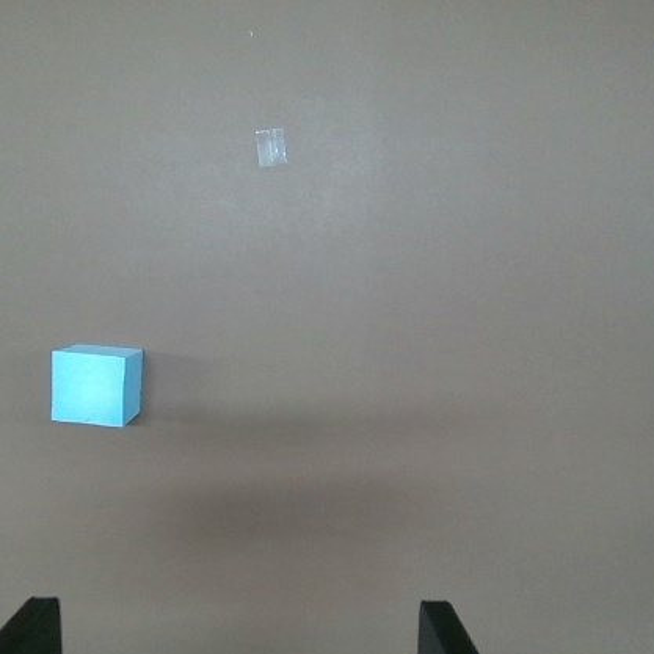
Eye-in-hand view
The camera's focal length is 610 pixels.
### Given the gripper's current pointing direction, how far ahead of the fingertips is the blue block in centimetres? Just the number.
34.3

### What translation, sideways and vertical only, points the jaws at the blue block in centimetres? Just the number. Use signs: + is left and up.
[14.2, 2.8]

